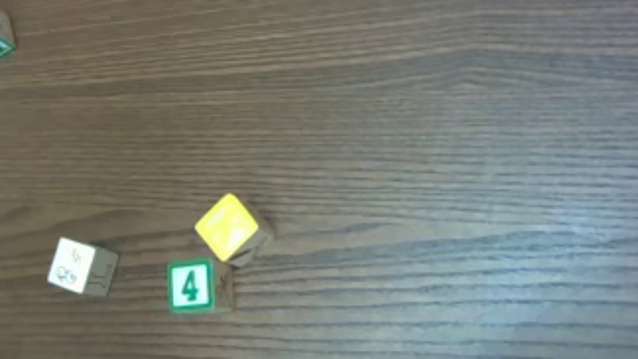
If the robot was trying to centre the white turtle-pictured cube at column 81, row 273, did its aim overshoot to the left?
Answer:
no
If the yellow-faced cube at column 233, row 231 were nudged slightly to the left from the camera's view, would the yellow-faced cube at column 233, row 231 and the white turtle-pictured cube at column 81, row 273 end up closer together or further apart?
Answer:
closer together
